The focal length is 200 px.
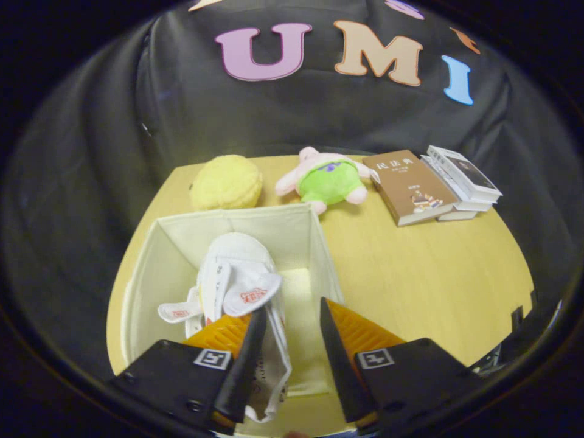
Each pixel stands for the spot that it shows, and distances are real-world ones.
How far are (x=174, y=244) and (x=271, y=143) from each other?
64.0cm

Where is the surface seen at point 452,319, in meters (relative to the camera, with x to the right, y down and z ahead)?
(0.316, 0.223, 0.244)

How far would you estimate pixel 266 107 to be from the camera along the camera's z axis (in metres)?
0.620

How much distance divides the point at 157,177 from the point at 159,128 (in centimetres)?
27.9

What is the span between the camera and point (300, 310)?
0.286 m

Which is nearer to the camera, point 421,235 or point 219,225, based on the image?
point 219,225

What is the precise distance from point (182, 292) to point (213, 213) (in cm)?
14.3

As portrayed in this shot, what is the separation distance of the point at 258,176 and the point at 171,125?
1.877 ft

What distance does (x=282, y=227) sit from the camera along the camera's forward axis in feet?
0.789

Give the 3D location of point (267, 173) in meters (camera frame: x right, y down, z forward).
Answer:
(-0.073, -0.153, 0.571)

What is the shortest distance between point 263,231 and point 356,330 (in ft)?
0.576

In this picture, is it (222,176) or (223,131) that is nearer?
(222,176)

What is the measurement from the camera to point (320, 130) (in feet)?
2.293

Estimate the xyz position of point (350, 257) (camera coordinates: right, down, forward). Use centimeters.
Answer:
(10.9, 8.2, 35.9)

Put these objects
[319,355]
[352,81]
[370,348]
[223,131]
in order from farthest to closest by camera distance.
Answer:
[223,131]
[352,81]
[319,355]
[370,348]

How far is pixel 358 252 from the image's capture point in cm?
36.6

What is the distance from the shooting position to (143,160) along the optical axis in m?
0.670

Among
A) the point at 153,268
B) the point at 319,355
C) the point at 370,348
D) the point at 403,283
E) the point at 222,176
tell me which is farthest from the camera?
the point at 222,176

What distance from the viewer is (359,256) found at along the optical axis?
35.9cm

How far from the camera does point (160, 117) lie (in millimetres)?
577

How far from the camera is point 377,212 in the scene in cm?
43.8

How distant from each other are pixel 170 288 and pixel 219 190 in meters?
0.235

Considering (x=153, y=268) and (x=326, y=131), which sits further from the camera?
(x=326, y=131)
